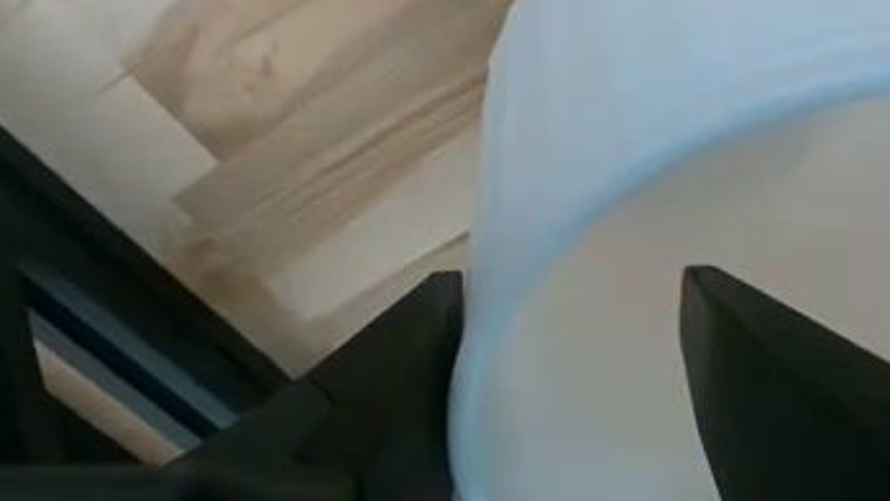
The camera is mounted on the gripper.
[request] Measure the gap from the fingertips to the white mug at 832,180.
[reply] Approx. 0.091 metres
